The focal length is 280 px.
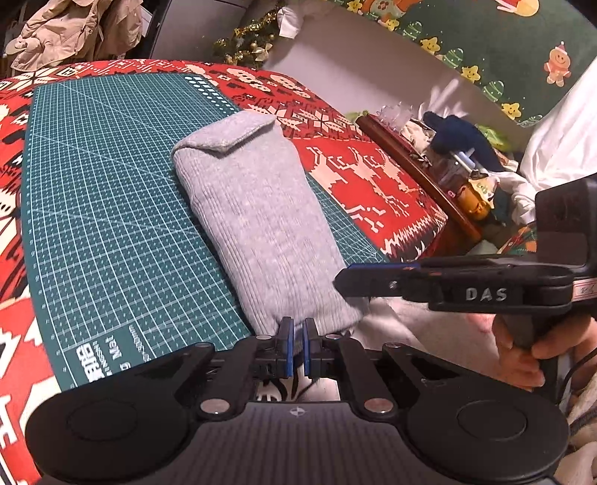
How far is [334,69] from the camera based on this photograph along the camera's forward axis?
1.11 m

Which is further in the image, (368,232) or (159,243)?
(368,232)

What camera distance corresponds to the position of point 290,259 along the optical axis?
0.610 ft

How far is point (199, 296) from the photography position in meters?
0.17

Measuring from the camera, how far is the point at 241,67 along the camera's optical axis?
52.9 centimetres

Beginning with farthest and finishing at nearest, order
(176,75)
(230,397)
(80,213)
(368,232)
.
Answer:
(176,75) → (368,232) → (80,213) → (230,397)

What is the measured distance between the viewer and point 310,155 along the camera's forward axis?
368 millimetres

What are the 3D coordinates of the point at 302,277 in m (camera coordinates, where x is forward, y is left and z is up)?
(0.183, -0.004, -0.010)

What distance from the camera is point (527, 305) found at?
0.303 ft

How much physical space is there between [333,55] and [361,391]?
4.751ft

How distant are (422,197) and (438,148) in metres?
0.33

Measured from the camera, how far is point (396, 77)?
35.76 inches

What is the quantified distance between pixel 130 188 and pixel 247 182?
0.314ft

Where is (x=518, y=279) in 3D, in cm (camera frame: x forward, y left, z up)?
(9.5, -9.8, -0.8)

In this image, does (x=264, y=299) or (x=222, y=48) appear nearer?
(x=264, y=299)

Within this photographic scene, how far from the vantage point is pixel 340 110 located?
3.885 ft

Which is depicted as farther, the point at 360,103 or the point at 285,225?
the point at 360,103

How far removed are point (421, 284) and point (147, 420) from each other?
13.7cm

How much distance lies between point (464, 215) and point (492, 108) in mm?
457

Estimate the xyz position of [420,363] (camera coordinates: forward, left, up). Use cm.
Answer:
(7.9, -4.0, -3.2)

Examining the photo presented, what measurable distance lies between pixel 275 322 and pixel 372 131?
0.74m

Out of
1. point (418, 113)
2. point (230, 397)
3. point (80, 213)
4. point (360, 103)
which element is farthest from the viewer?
point (360, 103)

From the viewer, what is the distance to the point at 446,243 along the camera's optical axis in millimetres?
708
